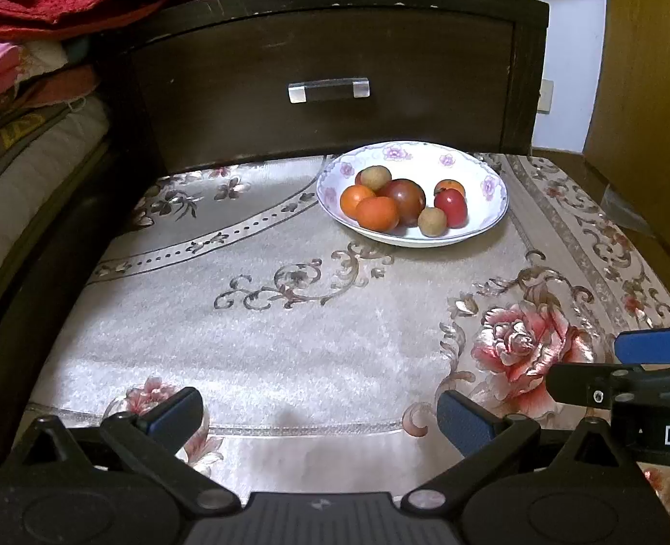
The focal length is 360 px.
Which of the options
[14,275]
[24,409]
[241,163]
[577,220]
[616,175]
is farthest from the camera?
[616,175]

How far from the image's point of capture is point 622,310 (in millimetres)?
231

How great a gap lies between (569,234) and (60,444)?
396mm

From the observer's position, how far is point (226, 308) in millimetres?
269

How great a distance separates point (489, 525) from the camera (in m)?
0.05

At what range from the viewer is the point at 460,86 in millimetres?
371

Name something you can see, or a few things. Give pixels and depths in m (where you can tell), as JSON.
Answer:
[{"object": "red tomato", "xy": [451, 208], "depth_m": 0.296}, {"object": "white floral bowl", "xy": [491, 204], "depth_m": 0.311}, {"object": "dark reddish-brown tomato", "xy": [406, 199], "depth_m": 0.297}, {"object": "embroidered beige cloth", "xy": [296, 339], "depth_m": 0.244}, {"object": "clear handle", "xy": [329, 89]}]

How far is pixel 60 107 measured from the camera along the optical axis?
0.28 m

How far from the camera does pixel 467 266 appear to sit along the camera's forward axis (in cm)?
28.5

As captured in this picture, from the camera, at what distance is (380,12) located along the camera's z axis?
310 mm

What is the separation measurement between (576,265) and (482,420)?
252 millimetres

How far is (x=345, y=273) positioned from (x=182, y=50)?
0.31 m

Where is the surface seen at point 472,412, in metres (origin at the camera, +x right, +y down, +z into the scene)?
(0.046, 0.045, 0.107)

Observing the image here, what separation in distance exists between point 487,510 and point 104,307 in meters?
0.32

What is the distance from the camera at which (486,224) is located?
27.7cm

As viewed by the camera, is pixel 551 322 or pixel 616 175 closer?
pixel 551 322

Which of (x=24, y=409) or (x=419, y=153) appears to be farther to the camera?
(x=419, y=153)

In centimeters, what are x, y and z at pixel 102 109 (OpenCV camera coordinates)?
(-28.8, -21.6, 35.3)
